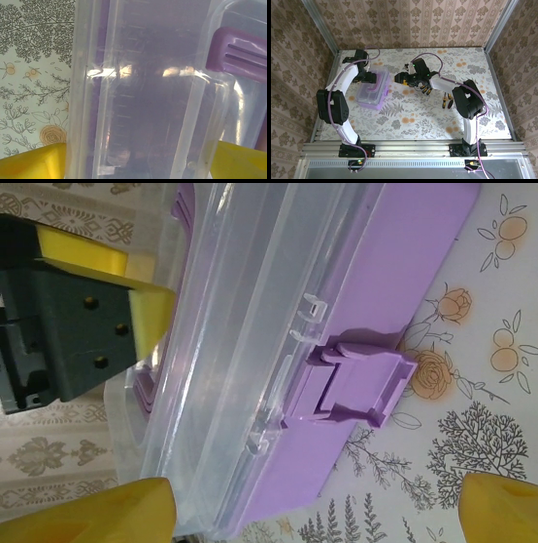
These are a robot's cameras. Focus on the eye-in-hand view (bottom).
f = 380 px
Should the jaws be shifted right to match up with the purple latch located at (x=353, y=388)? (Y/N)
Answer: Y
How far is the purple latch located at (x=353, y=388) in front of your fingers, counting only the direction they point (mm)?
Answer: 104 mm
